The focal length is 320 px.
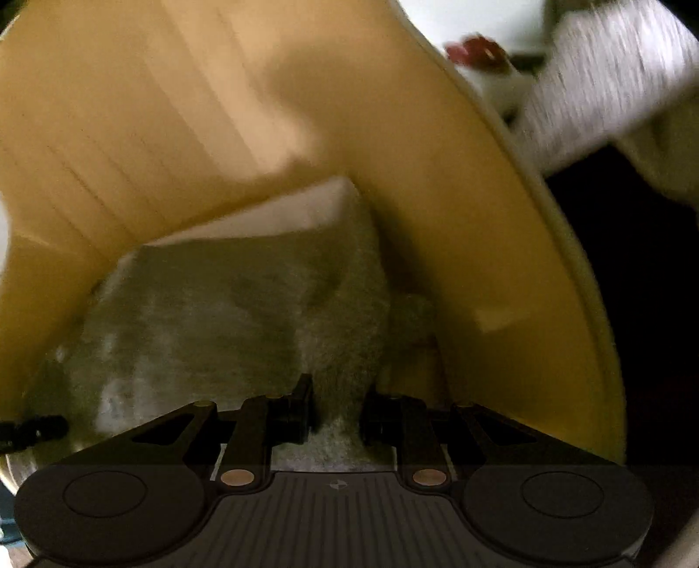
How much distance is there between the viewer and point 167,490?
48mm

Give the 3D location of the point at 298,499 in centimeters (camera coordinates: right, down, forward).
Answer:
(-0.6, 3.4, 5.0)

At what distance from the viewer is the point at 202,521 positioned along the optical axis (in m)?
0.043

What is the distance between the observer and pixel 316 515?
4.6 cm

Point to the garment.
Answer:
(209, 315)

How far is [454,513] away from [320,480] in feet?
0.084

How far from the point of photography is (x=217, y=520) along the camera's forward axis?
0.143ft

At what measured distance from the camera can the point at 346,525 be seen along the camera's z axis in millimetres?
44

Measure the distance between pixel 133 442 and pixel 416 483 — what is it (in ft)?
0.203

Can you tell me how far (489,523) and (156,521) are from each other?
0.184 feet

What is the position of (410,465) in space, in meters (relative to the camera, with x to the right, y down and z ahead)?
(0.016, 0.033, 0.059)

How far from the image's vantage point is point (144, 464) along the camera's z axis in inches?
2.12

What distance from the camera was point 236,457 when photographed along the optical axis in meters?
0.061

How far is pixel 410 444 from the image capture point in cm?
6.7
